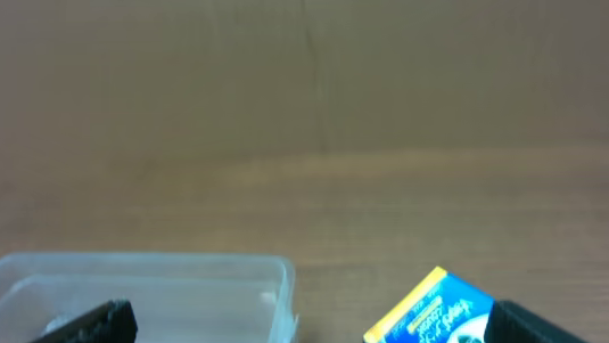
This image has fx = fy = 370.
Input: Direction check: does moving the container at (211, 300) to the blue box at (424, 342) mean going left or right in the image?
Output: right
Input: If the gripper were moved 100mm forward, would its fingertips pass beyond the container at (211, 300)?
Output: No
